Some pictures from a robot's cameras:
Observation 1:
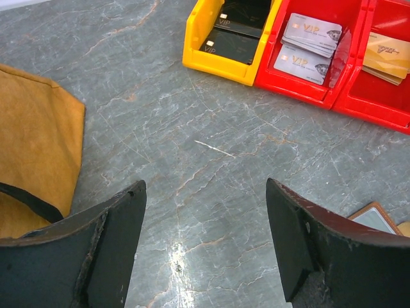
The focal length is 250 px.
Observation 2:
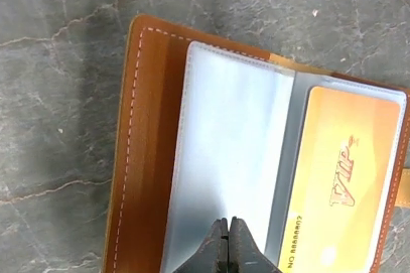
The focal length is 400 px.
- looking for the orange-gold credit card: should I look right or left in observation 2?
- Right
